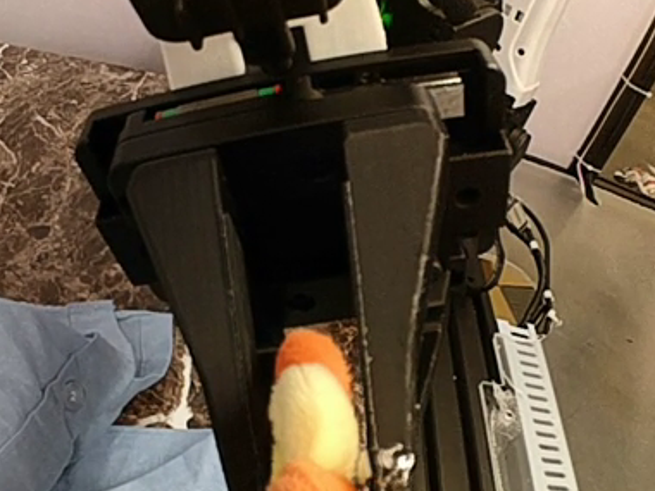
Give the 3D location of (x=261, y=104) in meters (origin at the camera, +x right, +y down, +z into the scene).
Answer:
(-0.014, -0.030, 0.124)

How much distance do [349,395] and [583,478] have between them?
36.2cm

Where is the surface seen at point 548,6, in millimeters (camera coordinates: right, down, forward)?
(160, -174, 386)

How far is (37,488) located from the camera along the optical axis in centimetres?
18.4

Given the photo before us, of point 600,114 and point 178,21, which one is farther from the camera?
point 600,114

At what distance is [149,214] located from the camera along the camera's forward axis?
111 millimetres

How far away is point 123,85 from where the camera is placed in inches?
22.81

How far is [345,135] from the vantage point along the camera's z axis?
0.112 meters

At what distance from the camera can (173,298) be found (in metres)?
0.104

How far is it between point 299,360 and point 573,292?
0.510 metres

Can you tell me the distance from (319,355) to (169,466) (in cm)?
21.6

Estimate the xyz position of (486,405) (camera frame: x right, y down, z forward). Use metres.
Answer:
(0.112, 0.110, 0.391)

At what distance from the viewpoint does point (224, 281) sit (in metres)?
0.103

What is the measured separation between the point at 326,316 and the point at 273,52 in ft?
0.226

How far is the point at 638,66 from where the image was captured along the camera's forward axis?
0.650 meters

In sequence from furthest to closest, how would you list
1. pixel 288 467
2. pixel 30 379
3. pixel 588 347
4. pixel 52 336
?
pixel 588 347, pixel 52 336, pixel 30 379, pixel 288 467

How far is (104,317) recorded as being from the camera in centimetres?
34.0

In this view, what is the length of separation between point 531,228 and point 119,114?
0.531m

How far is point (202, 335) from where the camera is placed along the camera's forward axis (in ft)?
0.328

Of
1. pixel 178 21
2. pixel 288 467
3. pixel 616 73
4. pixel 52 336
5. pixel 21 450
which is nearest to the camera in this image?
pixel 288 467

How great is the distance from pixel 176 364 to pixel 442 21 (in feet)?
0.801

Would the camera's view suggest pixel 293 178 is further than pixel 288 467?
Yes

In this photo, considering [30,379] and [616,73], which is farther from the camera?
[616,73]
